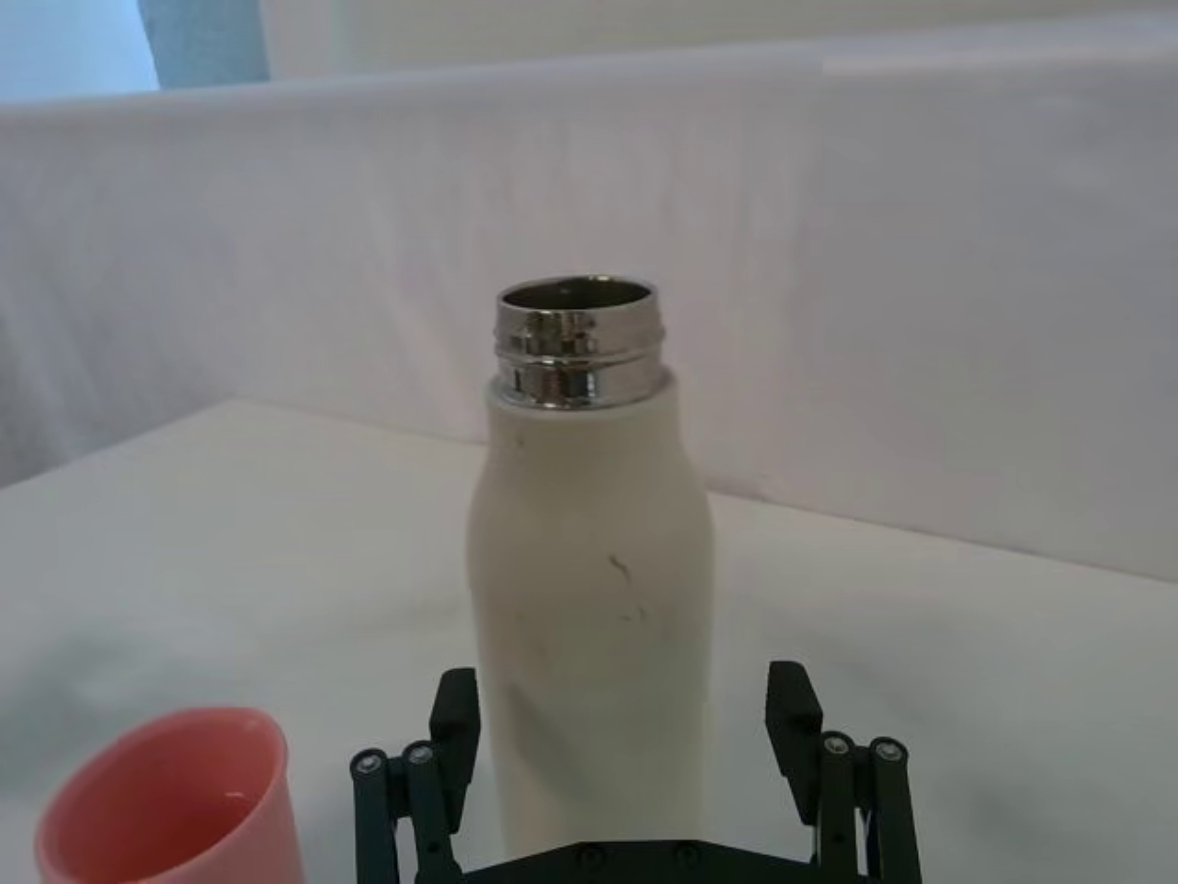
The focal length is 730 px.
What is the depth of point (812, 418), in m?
0.49
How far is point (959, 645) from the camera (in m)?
0.39
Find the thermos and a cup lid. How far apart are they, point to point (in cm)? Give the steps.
Thermos: at (589, 606), depth ≈ 19.2 cm
Cup lid: at (166, 803), depth ≈ 24.9 cm
Offset across the image ≈ 16.8 cm
Depth offset = 24.9 - 19.2 = 5.7 cm
Straight-line distance = sqrt(offset across the image^2 + depth offset^2) = sqrt(16.8^2 + 5.7^2) = 17.7 cm
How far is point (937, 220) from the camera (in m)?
0.41
